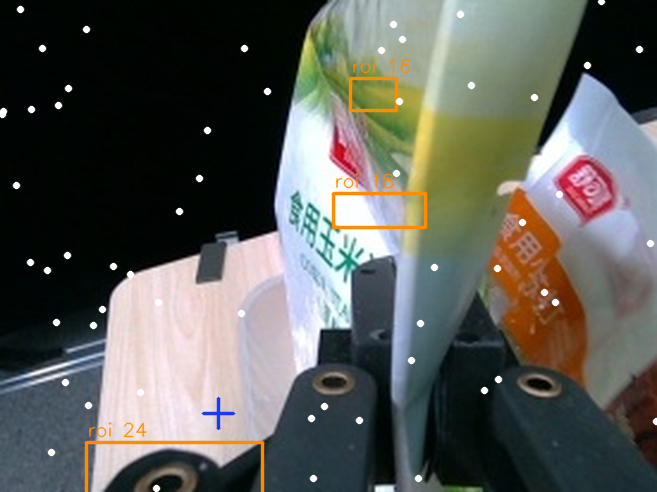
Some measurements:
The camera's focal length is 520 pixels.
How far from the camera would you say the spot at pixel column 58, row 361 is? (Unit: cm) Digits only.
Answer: 126.5
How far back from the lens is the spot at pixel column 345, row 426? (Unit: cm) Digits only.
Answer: 6.1
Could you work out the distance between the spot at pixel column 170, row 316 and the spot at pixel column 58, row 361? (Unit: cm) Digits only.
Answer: 102.7
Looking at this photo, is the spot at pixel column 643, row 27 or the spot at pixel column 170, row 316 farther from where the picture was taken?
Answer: spot at pixel column 643, row 27
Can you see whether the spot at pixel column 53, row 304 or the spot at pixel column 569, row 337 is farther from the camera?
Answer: spot at pixel column 53, row 304
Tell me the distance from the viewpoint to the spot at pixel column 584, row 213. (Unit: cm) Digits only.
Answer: 21.5
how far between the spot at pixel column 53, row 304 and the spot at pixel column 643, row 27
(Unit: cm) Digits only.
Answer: 135.3
